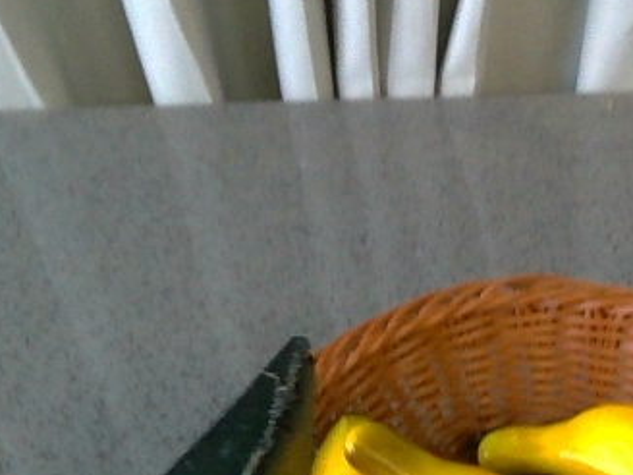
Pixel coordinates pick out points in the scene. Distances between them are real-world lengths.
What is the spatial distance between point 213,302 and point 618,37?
316mm

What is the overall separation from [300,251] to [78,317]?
0.12 meters

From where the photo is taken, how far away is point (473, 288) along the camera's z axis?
0.30m

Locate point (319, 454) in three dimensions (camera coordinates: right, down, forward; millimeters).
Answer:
(2, 76, 278)

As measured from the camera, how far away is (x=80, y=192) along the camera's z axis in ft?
1.69

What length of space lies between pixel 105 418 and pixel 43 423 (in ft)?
0.09

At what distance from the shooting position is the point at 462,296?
0.30m

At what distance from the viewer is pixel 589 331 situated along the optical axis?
29.2 cm

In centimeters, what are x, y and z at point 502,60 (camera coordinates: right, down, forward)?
(13.4, -12.7, 53.6)

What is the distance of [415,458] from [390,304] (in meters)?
0.15

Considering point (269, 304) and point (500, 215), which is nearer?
point (269, 304)

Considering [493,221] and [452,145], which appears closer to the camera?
[493,221]

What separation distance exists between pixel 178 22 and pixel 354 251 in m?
0.22

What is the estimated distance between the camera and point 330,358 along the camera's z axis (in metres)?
0.29

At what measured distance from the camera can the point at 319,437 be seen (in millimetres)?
285

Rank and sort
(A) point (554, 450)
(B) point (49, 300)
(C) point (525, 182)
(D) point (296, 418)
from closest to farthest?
(D) point (296, 418)
(A) point (554, 450)
(B) point (49, 300)
(C) point (525, 182)

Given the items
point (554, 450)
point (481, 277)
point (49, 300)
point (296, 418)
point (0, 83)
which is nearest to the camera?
point (296, 418)

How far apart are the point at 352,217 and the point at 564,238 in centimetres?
12.5

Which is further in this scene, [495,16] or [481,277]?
[495,16]

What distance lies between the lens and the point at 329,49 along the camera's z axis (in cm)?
55.7

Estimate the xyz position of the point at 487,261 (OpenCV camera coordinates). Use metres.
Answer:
(0.094, 0.013, 0.415)

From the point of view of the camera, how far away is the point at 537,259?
1.348 feet

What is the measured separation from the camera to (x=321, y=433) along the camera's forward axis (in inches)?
11.23
